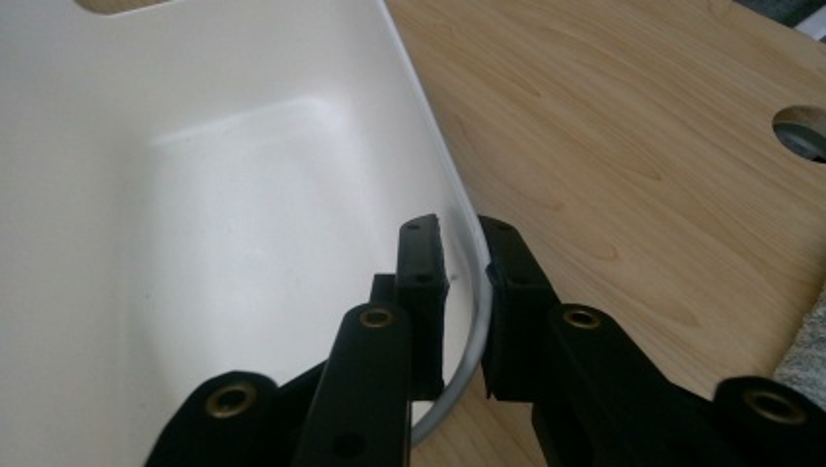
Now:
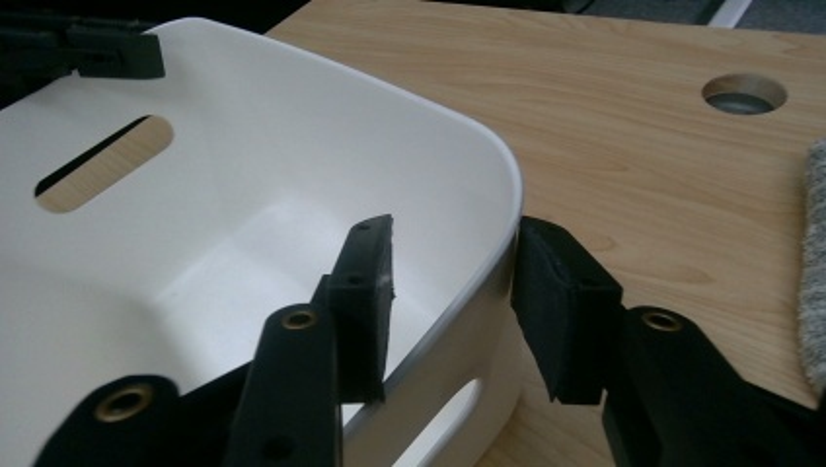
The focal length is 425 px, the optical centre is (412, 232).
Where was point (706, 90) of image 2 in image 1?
[779, 116]
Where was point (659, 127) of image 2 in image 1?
[712, 143]
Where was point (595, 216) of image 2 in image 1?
[608, 220]
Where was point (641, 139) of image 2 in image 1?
[688, 150]
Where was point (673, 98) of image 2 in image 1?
[740, 114]
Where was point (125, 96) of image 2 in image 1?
out of view
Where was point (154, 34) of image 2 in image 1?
moved
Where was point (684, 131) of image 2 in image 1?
[736, 156]
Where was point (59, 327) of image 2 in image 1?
[15, 172]
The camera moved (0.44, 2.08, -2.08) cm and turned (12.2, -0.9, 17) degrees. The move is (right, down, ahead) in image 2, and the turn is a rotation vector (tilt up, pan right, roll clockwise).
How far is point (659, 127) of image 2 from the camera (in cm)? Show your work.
In image 1: (712, 143)
Lens distortion: small
With the camera's turn undone = (712, 143) rotated by (-12.2, 0.9, -17) degrees = (684, 151)
Parallax in x = 684 - 659 = 25 px
Pixels from centre = 684 - 412 = 272 px
Depth = (focal length · move right - pixels from centre · move ahead) / parallax = (425 · 0.44 - 272 · (-2.08)) / 25 = (187 - (-565.76)) / 25 = 752.76 / 25 = 30.1 cm
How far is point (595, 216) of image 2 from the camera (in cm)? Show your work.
In image 1: (608, 220)
Lens distortion: small
With the camera's turn undone = (608, 220) rotated by (-12.2, 0.9, -17) degrees = (618, 251)
Parallax in y = 251 - 216 = 35 px
Pixels from centre = 251 - 232 = 19 px
Depth = (focal length · move down - pixels from centre · move ahead) / parallax = (425 · 2.08 - 19 · (-2.08)) / 35 = (884 - (-39.52)) / 35 = 923.52 / 35 = 26.4 cm
